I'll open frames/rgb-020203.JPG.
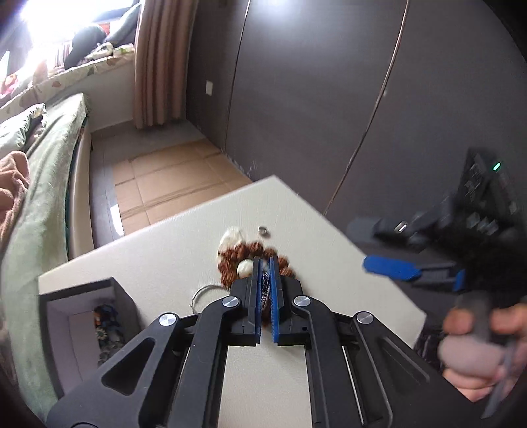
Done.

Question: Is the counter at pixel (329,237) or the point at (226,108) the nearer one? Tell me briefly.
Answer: The closer one is the counter at pixel (329,237).

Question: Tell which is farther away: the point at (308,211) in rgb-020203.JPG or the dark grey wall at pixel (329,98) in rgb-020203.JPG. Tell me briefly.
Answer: The dark grey wall at pixel (329,98) in rgb-020203.JPG.

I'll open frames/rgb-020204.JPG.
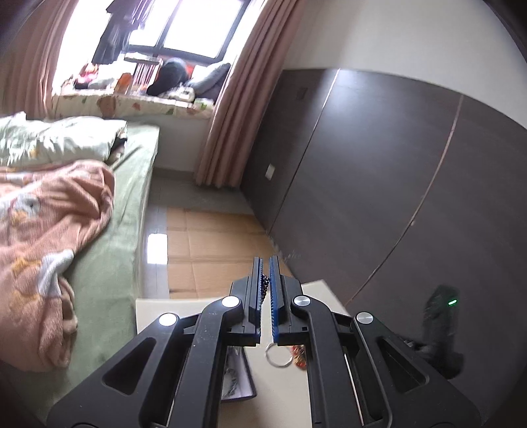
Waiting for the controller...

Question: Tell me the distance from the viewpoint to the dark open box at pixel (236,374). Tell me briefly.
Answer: That's 227mm.

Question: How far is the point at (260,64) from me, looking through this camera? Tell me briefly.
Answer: It's 1255mm away.

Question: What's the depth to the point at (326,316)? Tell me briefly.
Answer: 68mm or so.

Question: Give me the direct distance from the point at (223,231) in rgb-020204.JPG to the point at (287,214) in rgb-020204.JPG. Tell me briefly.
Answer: It comes to 424mm.

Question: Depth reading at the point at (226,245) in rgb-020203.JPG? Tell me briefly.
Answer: Around 249mm.

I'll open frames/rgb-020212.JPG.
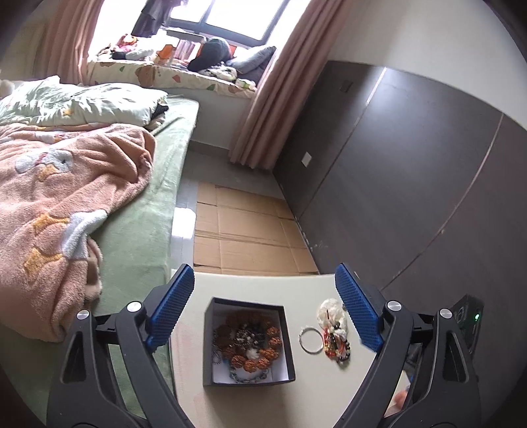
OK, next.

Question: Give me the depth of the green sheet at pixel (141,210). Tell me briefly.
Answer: Maybe 376mm.

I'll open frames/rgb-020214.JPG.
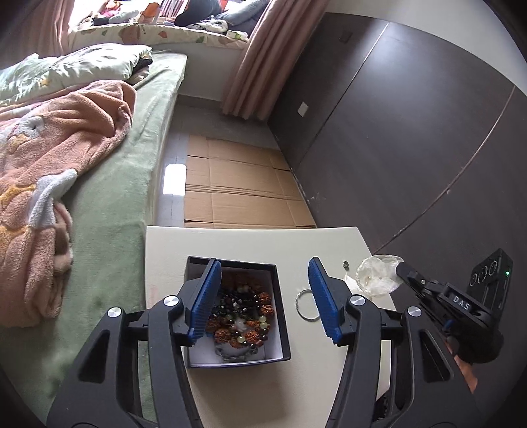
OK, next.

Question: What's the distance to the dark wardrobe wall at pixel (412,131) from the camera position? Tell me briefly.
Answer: 598mm.

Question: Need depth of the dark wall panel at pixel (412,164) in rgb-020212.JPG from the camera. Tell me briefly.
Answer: About 682mm.

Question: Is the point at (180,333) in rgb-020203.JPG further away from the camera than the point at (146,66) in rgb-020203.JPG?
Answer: no

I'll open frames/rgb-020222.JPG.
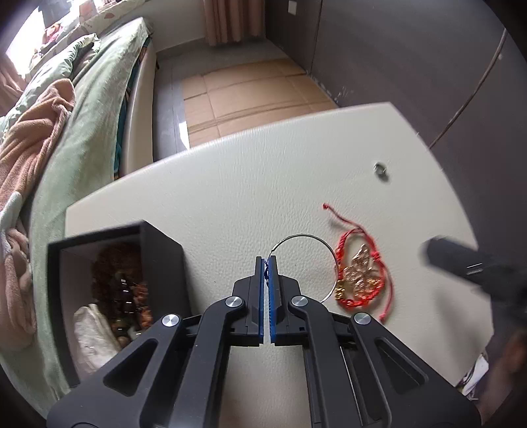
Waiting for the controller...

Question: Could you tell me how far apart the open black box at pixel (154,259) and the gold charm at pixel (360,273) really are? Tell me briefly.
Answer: Straight line: 141mm.

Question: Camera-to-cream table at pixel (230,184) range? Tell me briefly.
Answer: Estimated at 167mm.

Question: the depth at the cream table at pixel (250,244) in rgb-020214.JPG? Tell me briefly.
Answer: Its depth is about 316mm.

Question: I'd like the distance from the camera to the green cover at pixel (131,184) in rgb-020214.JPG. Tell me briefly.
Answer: Approximately 298mm.

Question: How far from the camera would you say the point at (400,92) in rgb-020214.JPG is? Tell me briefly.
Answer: Estimated at 617mm.

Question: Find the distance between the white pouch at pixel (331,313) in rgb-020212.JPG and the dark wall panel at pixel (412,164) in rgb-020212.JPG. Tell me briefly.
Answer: Just about 722mm.

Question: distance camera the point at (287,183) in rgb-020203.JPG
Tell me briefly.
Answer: 882mm, roughly.

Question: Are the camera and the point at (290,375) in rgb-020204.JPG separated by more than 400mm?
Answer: no

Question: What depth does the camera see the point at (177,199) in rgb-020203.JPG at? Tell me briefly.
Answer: 901mm.

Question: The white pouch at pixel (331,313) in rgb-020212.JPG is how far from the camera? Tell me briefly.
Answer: Around 357mm.

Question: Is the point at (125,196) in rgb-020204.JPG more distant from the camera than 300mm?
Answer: yes

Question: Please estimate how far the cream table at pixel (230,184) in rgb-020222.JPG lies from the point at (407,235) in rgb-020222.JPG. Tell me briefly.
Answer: ~165mm

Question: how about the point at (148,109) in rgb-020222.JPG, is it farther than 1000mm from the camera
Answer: no

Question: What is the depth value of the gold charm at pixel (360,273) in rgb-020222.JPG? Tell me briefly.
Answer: 136mm from the camera.

